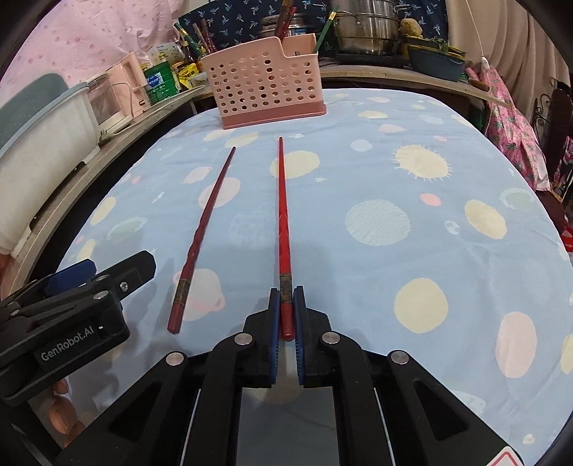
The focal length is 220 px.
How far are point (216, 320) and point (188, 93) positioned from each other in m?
0.660

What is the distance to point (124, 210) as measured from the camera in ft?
0.805

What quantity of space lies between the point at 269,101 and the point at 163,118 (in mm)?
350

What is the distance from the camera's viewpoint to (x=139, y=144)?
0.401 metres

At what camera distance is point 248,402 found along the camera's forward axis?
0.093 metres

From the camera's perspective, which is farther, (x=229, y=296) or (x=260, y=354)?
(x=229, y=296)

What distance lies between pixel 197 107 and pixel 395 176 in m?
0.753

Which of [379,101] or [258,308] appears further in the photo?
[379,101]

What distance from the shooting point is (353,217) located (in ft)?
0.529

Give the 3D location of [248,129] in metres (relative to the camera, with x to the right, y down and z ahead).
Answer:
(-0.063, -0.177, 0.318)

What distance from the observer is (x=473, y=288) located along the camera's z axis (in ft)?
0.339

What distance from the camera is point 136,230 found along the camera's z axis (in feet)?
0.682

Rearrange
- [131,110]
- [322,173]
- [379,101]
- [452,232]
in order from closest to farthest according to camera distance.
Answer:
[452,232] < [322,173] < [379,101] < [131,110]

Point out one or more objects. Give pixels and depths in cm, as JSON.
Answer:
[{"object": "pink perforated utensil basket", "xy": [266, 88], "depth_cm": 28.7}, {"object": "bright red chopstick", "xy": [282, 214], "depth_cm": 17.1}, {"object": "dark red chopstick", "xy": [197, 237], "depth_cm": 17.5}]

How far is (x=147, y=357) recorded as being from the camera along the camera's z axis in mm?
115

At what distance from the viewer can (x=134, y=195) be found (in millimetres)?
267

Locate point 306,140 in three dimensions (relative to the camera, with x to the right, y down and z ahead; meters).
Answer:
(0.023, -0.123, 0.253)

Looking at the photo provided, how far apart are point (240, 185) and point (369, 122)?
0.207 metres
